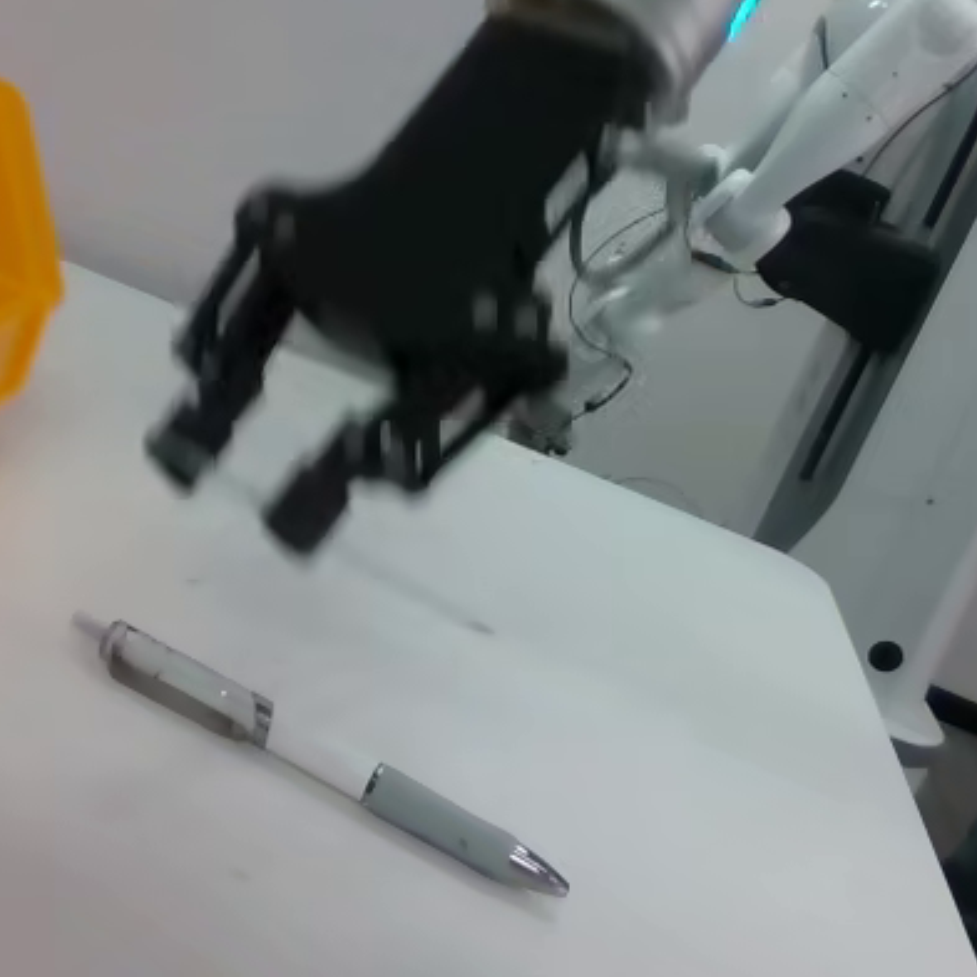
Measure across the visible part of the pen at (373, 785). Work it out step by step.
Real size ≈ 14.9 cm
Edges: (82, 630), (567, 889)
Size in the image = √((567 − 82)² + (889 − 630)²) = 550 px
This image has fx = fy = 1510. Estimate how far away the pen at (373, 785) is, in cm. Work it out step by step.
Depth = focal length × real size ÷ size in the image = 1510 × 14.9 ÷ 550 = 40.9 cm
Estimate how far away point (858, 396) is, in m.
1.985
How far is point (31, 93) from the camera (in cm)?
79.4
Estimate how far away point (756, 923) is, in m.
0.413
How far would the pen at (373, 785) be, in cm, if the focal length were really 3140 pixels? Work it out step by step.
Depth = focal length × real size ÷ size in the image = 3140 × 14.9 ÷ 550 = 85.1 cm
